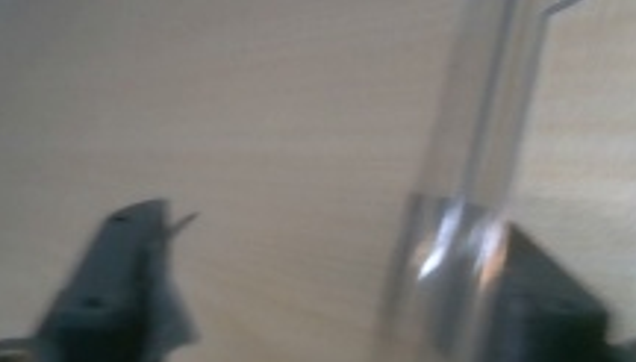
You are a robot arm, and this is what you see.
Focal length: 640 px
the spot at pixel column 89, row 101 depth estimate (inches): 10.5
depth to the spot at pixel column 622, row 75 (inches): 5.4
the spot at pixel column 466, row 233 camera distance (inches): 5.7
